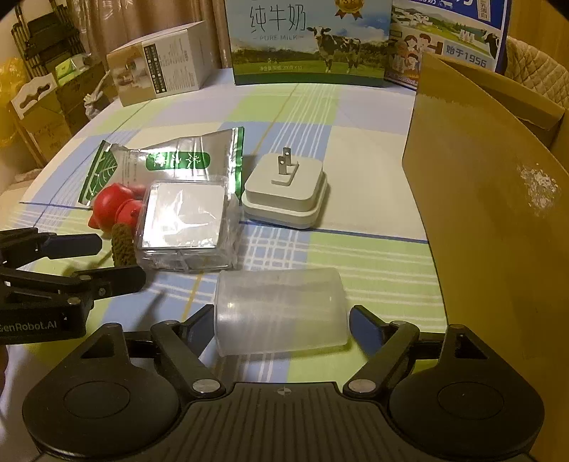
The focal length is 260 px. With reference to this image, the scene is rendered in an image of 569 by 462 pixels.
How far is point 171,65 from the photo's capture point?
14.68 inches

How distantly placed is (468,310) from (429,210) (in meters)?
0.09

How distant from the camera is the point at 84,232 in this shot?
22.6 centimetres

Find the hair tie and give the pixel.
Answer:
(122, 245)

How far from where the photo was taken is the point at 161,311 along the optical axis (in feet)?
0.56

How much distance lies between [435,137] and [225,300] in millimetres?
184

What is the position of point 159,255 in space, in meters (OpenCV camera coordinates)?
(-0.088, 0.007, 0.177)

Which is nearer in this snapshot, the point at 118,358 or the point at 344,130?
the point at 118,358

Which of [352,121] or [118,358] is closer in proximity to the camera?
[118,358]

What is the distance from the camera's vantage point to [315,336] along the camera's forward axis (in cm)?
12.5

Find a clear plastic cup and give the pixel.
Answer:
[281,310]

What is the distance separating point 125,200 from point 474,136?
0.862 feet

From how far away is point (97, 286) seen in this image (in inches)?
4.79

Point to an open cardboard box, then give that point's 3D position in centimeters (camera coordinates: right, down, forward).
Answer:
(491, 199), at (10.5, -2.4, 10.2)

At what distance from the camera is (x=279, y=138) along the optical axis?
294mm

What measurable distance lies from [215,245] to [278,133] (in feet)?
0.62

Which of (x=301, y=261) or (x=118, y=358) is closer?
(x=118, y=358)

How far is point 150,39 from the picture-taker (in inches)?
12.81

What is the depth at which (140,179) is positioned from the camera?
22.0 centimetres

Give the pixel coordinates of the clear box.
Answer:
[184, 227]

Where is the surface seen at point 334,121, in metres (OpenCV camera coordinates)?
(0.068, -0.163, 0.316)
